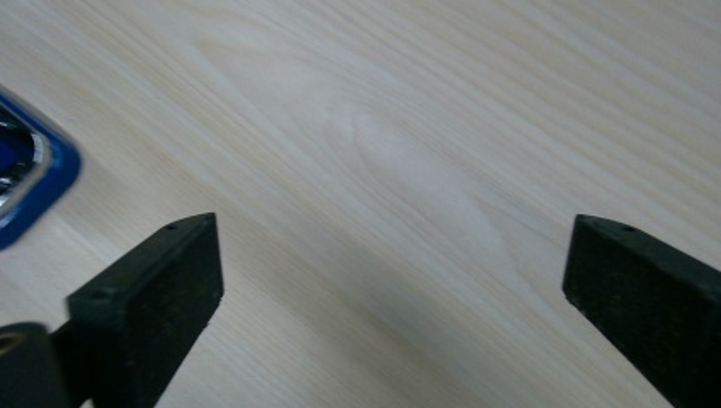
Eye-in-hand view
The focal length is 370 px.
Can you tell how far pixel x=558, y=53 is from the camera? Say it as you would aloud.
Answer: nineteen centimetres
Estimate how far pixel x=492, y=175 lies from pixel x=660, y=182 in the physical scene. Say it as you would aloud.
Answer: eight centimetres
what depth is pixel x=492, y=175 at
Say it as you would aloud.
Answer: seventeen centimetres
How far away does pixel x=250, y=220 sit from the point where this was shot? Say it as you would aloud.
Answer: sixteen centimetres
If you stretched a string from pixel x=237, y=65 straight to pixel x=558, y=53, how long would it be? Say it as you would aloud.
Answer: seventeen centimetres
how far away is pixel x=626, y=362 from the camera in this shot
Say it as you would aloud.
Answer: sixteen centimetres
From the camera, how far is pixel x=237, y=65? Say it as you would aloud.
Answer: eighteen centimetres
